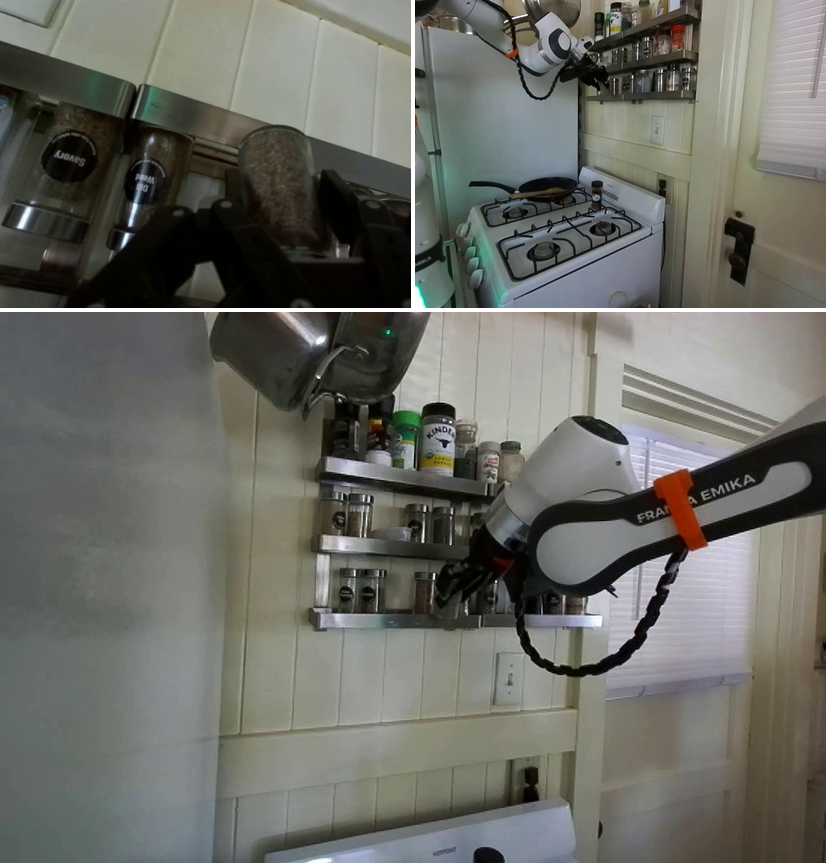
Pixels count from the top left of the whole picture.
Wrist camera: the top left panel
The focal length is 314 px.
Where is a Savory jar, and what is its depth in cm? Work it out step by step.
Position in the image: (73, 167)
Endpoints: (41, 234), (88, 109)
Size in pixels = sqrt((88 - 41)^2 + (234 - 109)^2) = 134 px
Actual size ≈ 7.6 cm
Depth = focal length * actual size / size in pixels = 314 * 7.6 / 134 = 17.8 cm
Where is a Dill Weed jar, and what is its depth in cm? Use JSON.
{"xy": [150, 179], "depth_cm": 21.4}
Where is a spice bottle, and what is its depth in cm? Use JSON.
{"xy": [276, 184], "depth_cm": 15.2}
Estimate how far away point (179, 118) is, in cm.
19.7
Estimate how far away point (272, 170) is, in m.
0.157
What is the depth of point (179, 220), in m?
0.112
